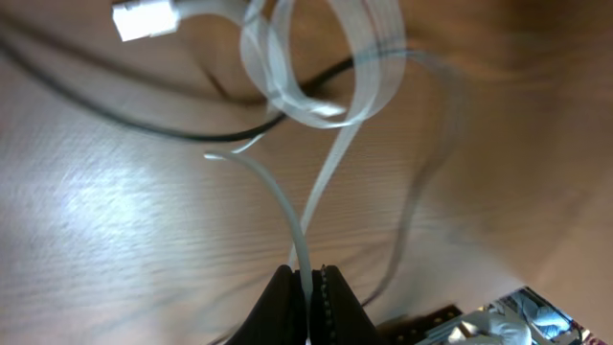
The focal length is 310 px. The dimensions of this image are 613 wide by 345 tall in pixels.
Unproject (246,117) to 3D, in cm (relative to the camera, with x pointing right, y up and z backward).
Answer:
(-3.9, 3.5, -19.4)

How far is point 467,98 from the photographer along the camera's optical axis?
0.955 ft

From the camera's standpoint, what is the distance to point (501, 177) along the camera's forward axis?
0.41 metres

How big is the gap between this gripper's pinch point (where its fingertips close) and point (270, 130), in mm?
130

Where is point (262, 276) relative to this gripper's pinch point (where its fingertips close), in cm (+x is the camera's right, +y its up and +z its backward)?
(-3.9, -5.7, -17.9)

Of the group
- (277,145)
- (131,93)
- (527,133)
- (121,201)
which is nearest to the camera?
(131,93)

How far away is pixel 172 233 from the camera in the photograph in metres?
0.21

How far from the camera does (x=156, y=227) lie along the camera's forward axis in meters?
0.20

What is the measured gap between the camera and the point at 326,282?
8.1 centimetres

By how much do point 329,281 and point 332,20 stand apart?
164mm

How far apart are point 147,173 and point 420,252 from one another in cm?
33.4

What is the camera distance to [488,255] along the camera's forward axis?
0.52 meters

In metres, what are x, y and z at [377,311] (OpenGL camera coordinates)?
(0.094, -0.189, -0.422)

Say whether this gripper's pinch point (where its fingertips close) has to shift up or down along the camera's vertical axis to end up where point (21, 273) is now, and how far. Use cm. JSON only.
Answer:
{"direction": "down", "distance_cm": 2.3}

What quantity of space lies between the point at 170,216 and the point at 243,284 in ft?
0.33

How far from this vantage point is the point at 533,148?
40.9 centimetres

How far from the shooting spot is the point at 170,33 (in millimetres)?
153

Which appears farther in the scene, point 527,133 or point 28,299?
point 527,133

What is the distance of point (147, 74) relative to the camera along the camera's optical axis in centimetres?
15.7

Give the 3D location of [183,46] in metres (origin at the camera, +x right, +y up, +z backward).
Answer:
(-0.064, 0.065, -0.158)

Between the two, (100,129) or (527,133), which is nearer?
(100,129)

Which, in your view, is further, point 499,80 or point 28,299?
point 499,80

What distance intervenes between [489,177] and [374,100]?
0.24m

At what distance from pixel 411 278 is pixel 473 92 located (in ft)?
0.84

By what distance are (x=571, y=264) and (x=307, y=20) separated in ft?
2.77

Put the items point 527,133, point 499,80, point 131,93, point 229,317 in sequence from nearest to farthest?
point 131,93
point 229,317
point 499,80
point 527,133

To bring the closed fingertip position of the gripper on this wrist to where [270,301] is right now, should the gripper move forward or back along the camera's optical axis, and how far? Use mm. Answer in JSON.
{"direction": "back", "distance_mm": 25}
